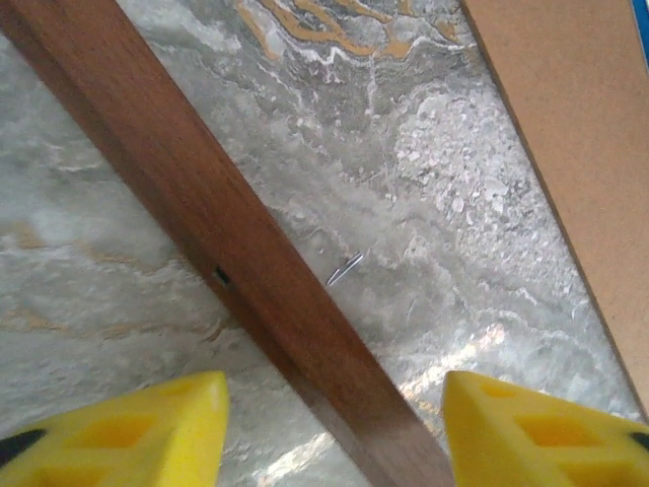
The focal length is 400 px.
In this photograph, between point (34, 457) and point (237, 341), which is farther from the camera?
point (237, 341)

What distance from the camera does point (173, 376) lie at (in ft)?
0.320

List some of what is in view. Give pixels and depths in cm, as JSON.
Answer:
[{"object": "small metal pin", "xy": [345, 268], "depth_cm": 10.5}]

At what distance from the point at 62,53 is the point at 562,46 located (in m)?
0.126

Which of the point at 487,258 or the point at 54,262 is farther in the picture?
the point at 487,258

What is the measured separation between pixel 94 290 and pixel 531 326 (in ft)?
0.399

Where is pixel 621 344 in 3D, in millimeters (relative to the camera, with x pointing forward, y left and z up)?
(131, -97, -33)

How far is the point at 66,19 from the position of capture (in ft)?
0.267

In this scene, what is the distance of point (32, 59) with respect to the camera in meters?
0.082

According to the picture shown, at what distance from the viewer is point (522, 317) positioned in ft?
0.397

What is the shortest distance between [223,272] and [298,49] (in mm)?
57

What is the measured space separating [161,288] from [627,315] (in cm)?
14.3

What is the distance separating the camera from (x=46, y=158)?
8.6 centimetres

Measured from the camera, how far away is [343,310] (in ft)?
0.350

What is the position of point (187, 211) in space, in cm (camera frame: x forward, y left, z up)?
(8.8, 3.2, 0.7)

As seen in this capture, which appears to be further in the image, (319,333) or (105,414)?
(319,333)

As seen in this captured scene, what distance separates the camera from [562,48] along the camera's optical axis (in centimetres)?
11.2

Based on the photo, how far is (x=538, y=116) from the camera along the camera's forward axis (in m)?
0.113
